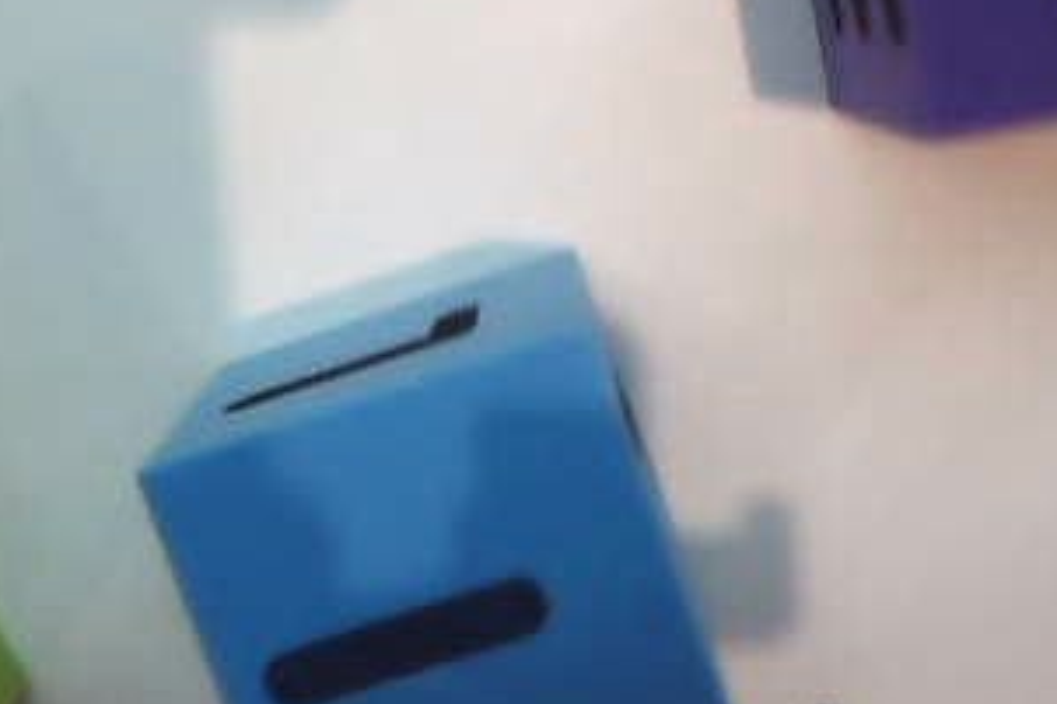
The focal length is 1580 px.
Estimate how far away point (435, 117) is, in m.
0.211
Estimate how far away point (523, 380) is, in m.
0.163
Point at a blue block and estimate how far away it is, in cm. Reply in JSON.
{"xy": [404, 506], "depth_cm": 16.5}
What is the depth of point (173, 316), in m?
0.216
